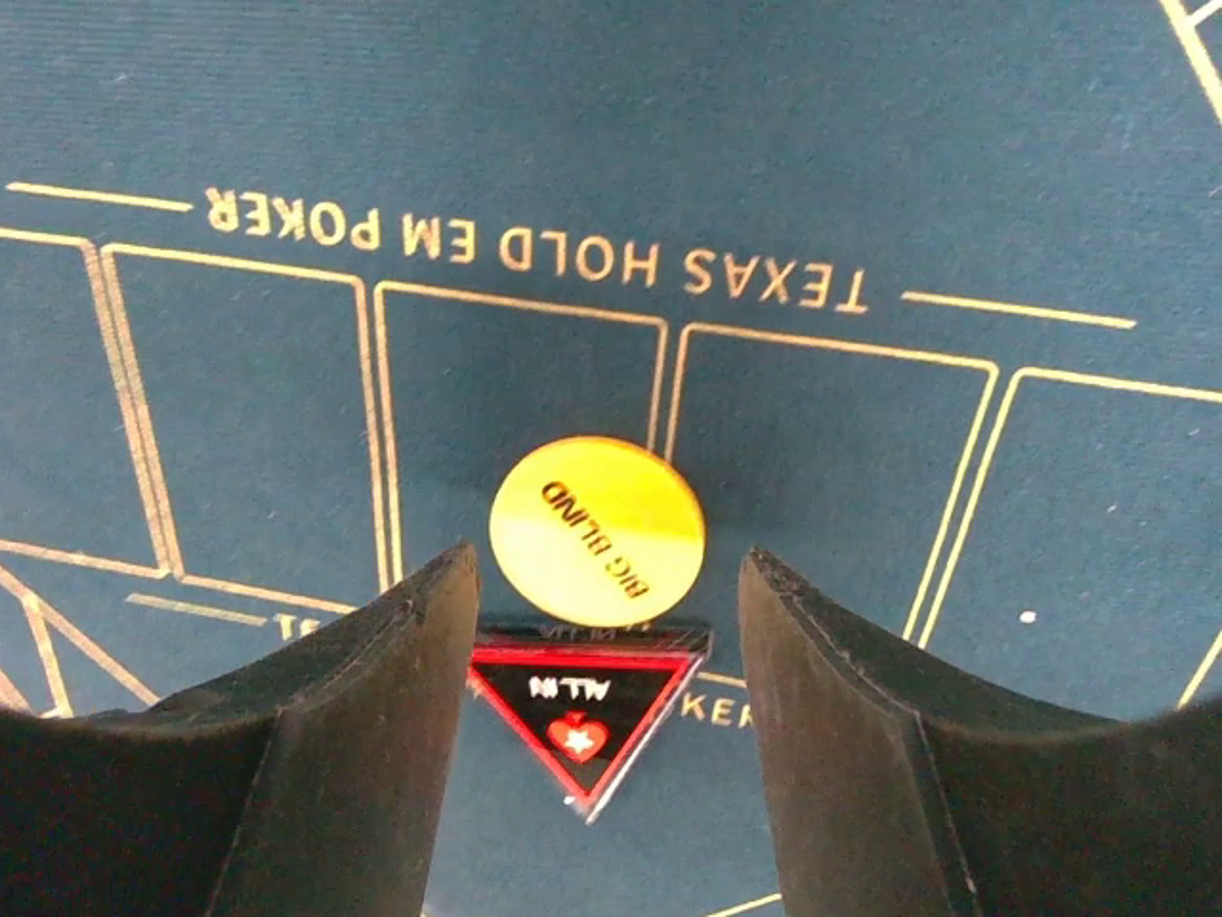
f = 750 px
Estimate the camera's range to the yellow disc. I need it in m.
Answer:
~0.167 m
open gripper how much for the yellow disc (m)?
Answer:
~0.049 m
